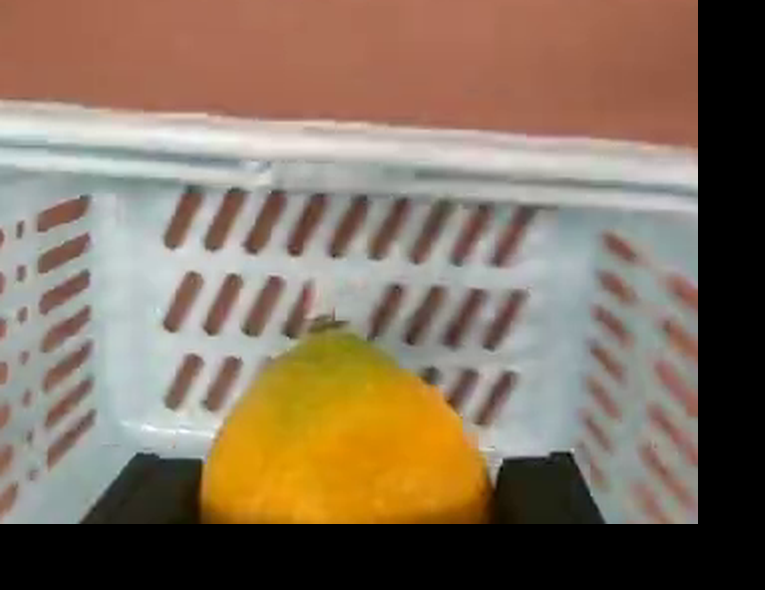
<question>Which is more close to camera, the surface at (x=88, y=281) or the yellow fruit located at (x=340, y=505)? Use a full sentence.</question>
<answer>Between the surface at (x=88, y=281) and the yellow fruit located at (x=340, y=505), the one more in the foreground is the yellow fruit located at (x=340, y=505).</answer>
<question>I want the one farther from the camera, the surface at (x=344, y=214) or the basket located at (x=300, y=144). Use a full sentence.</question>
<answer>Between the surface at (x=344, y=214) and the basket located at (x=300, y=144), the object deeper in the scene is the surface at (x=344, y=214).</answer>
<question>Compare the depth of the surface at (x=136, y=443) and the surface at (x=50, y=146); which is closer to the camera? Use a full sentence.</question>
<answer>Comparing the surface at (x=136, y=443) and the surface at (x=50, y=146), the smaller distance from the camera belongs to the surface at (x=50, y=146).</answer>
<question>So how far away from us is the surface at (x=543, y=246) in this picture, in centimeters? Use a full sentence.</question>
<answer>From the lens, the surface at (x=543, y=246) is about 40.7cm away.</answer>
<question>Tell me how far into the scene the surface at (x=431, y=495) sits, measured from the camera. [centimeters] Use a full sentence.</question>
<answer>The surface at (x=431, y=495) lies at roughly 12.6cm from the camera.</answer>
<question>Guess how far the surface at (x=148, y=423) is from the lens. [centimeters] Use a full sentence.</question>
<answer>The depth of the surface at (x=148, y=423) is 44.4cm.</answer>
